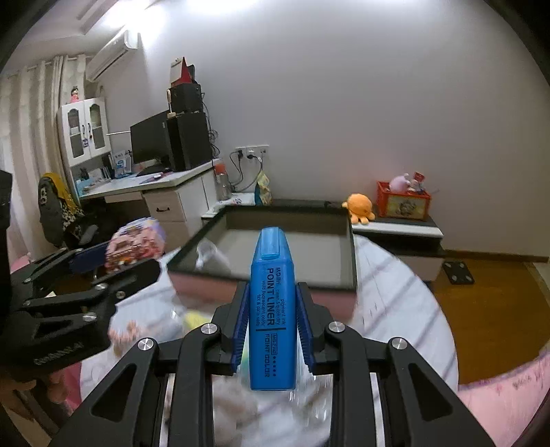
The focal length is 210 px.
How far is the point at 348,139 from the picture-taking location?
1.167 metres

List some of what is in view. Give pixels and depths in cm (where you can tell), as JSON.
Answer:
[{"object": "pink box", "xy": [348, 250]}, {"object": "round striped bed", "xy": [399, 303], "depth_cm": 25.6}, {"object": "blue highlighter", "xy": [274, 310], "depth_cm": 9.8}, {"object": "toy", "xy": [134, 244], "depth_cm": 13.3}, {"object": "orange plush", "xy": [358, 206], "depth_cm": 107.5}, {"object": "red crate", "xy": [402, 202], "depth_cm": 105.4}]

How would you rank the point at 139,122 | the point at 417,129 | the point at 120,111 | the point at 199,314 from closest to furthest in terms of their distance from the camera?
1. the point at 199,314
2. the point at 417,129
3. the point at 139,122
4. the point at 120,111

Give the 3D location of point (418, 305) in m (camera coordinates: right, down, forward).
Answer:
(0.216, 0.101, 0.244)

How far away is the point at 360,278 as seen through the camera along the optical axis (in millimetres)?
316

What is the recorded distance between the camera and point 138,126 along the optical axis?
1.339 metres

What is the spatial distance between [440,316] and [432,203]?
1362 millimetres

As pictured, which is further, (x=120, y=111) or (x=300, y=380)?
(x=120, y=111)

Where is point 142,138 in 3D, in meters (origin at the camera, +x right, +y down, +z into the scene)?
(-1.061, -0.802, 1.380)

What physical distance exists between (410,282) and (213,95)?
156.3cm

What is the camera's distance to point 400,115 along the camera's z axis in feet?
3.196

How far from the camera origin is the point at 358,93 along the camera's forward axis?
39.06 inches

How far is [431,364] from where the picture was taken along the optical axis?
0.159 m

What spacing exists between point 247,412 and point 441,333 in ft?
0.840

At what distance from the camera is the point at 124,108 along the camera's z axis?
4.765ft

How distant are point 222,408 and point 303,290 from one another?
0.464ft

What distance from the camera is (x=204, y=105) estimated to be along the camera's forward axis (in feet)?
4.216

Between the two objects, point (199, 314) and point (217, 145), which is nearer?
point (199, 314)
